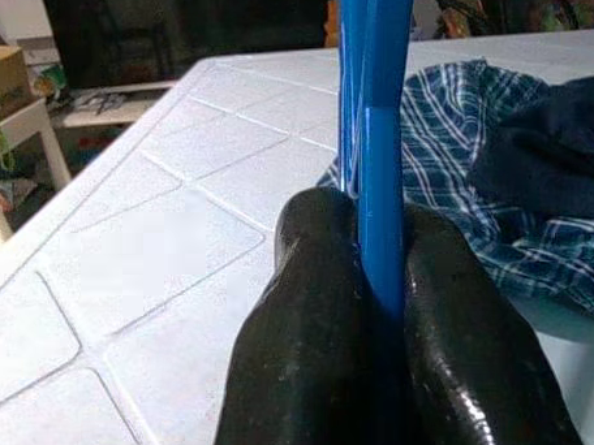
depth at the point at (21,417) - 0.22 metres
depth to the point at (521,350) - 0.06 metres
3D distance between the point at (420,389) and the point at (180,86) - 0.68 metres
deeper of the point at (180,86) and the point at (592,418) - The point at (180,86)
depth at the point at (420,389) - 0.06 metres
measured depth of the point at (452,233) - 0.08 metres
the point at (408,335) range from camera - 0.07 metres
